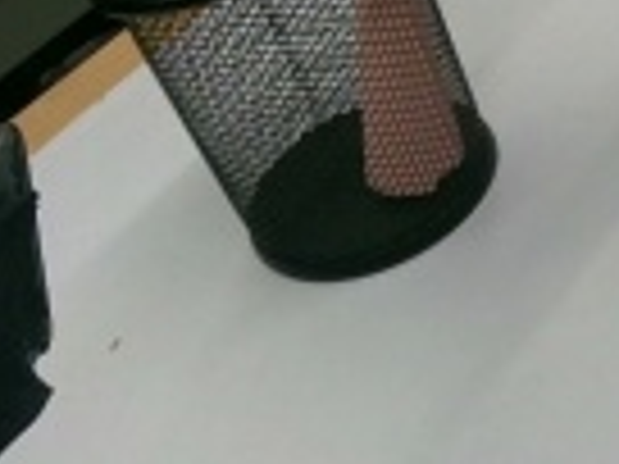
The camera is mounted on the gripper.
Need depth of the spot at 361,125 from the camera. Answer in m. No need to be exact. 0.26
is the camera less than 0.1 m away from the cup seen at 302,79 No
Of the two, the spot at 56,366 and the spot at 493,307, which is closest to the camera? spot at 493,307
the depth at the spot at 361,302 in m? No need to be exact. 0.28
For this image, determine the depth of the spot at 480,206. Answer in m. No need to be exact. 0.29
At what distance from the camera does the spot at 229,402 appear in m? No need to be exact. 0.27
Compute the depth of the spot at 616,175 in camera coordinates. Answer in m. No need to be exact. 0.27
